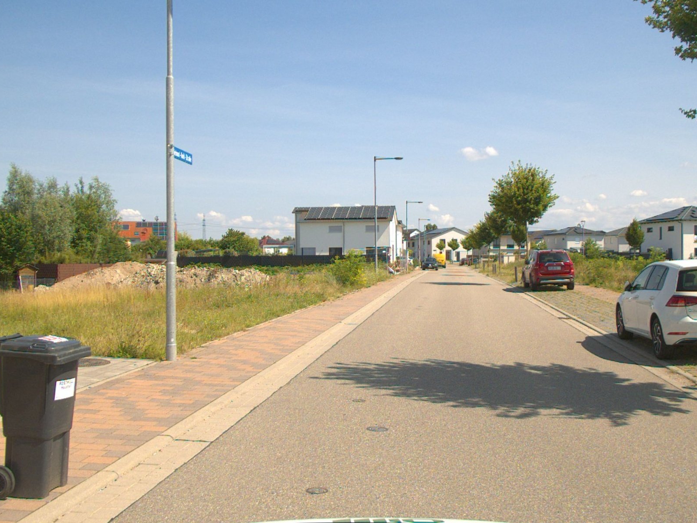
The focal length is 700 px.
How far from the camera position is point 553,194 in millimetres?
36266

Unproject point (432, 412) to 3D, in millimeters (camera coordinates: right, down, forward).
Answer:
(854, 1460, 7134)

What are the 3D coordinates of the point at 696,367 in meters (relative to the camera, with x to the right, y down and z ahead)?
(4.98, 1.44, 10.05)

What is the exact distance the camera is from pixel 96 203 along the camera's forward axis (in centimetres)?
7289

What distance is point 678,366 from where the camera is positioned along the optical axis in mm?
10182

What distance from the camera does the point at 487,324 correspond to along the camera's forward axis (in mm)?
15831

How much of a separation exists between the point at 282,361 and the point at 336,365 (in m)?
0.77

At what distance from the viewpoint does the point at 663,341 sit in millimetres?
10841

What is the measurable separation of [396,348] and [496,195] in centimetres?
2627

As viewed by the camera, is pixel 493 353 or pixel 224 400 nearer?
pixel 224 400

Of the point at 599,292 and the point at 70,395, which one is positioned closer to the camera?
the point at 70,395

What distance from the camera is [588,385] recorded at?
881 cm

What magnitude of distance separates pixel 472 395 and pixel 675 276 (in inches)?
187

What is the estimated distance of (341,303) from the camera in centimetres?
2179

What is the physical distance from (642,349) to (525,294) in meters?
16.2

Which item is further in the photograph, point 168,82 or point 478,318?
point 478,318

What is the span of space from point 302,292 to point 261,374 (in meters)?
16.0

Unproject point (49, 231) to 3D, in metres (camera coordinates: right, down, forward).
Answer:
(-26.28, -2.53, 61.86)

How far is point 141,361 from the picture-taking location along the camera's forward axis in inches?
387

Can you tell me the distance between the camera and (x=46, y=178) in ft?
205

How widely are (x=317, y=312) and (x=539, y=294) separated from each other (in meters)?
11.7

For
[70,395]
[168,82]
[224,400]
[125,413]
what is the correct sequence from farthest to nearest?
[168,82], [224,400], [125,413], [70,395]

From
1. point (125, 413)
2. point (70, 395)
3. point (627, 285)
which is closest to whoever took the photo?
point (70, 395)
